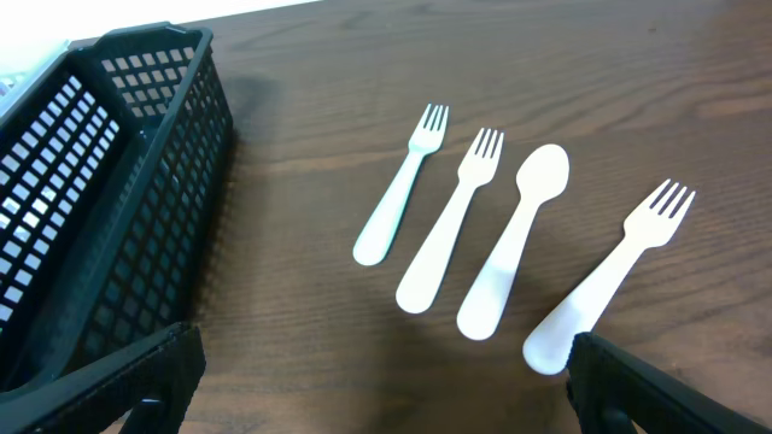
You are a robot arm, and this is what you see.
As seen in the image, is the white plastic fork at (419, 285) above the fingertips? yes
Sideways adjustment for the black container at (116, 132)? left: 24.3 cm
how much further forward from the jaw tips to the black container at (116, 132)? around 27.8 cm
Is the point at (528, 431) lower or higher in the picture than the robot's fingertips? lower
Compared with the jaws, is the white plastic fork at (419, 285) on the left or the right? right
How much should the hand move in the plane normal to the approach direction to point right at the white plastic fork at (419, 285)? right: 2.2 cm / down: 6.8 cm
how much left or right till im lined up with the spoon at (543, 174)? right: 11.6 cm
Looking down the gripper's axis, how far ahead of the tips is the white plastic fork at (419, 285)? around 13.0 cm
